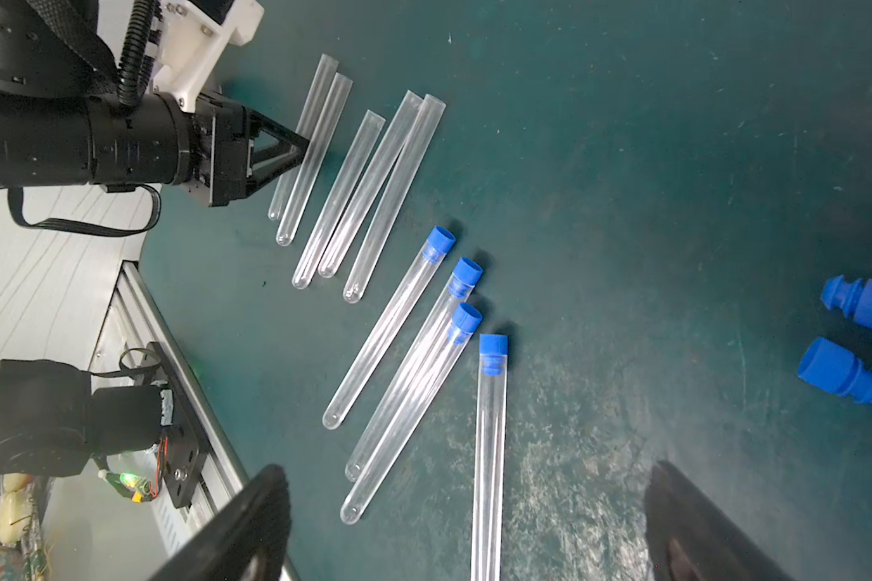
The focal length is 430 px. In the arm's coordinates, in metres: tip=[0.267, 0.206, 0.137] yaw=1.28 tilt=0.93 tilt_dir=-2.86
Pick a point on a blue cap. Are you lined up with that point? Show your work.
Blue cap: at (440, 241)
Going straight down, the gripper lands at: (626, 436)
Gap right in the image ≈ -0.100 m
Gap up in the image ≈ 0.100 m
Image right, in the arm's axes = (cos(yaw), sin(yaw)) = (cos(1.28), sin(1.28)) = (0.287, 0.958)
Image up, in the arm's axes = (-sin(yaw), cos(yaw)) = (-0.958, 0.287)
Move = gap right · image right + gap up · image up = -0.100 · (0.287, 0.958) + 0.100 · (-0.958, 0.287) = (-0.124, -0.067) m
New position = tip + move = (0.267, 0.206) + (-0.124, -0.067) = (0.143, 0.139) m
Distance to move = √((-0.124)² + (-0.067)²) = 0.141 m
Lined up (within 0.02 m)? 0.141 ≥ 0.02, so no
